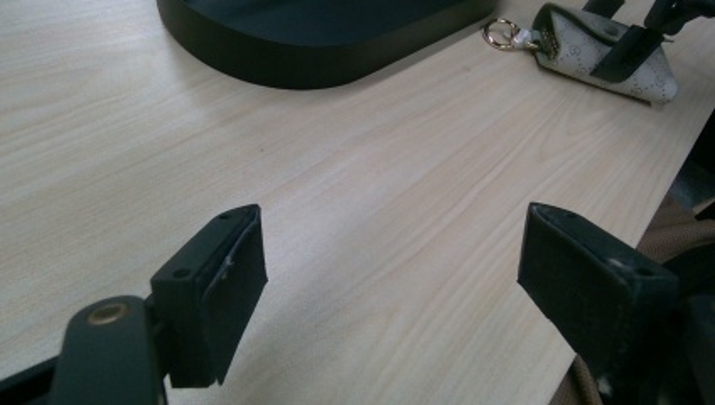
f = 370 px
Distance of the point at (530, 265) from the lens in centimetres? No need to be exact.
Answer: 9
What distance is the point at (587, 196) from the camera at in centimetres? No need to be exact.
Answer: 22
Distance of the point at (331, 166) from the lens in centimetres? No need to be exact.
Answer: 19
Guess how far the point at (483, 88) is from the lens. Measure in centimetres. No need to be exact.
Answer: 25
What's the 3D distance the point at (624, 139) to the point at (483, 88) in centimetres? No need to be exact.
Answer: 11
